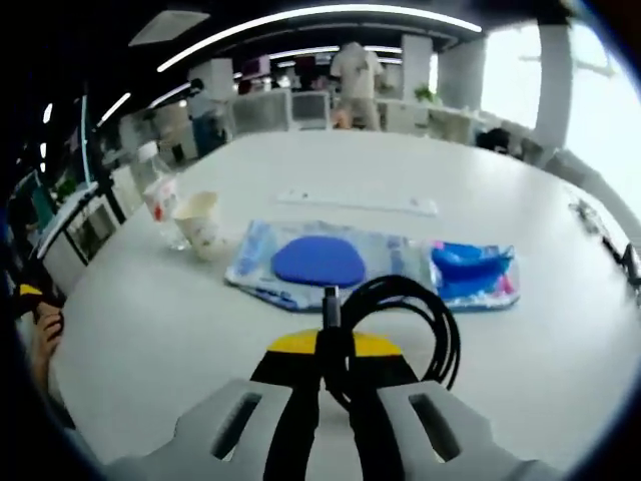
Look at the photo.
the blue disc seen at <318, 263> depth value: 24.1 cm
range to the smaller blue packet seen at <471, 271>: 20.7 cm
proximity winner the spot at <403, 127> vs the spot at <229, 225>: the spot at <229, 225>
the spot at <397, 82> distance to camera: 389.8 cm
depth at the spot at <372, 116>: 213.0 cm
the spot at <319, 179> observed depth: 43.2 cm
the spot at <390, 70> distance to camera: 375.8 cm
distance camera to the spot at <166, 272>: 24.7 cm
